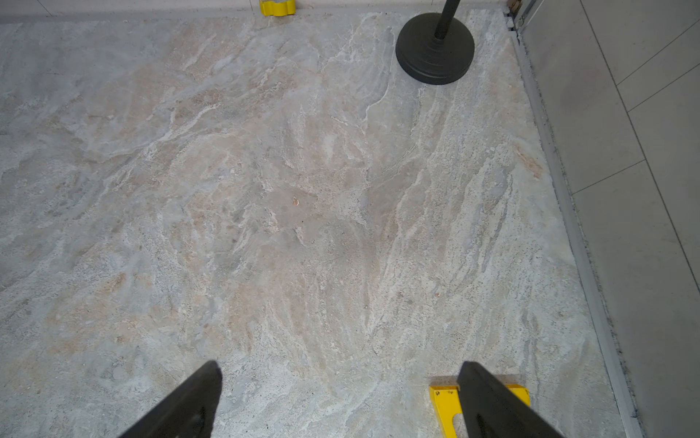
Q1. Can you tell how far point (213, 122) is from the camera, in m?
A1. Depth: 0.347 m.

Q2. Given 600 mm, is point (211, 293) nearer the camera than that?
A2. Yes.

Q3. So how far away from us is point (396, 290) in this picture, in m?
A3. 0.289 m or so.

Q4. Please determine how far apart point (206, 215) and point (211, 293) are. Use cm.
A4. Looks like 9.1 cm.

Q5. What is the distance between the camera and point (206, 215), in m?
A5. Point (206, 215) sits about 0.310 m away.

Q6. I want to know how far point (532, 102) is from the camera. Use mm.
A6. Somewhere near 370 mm.

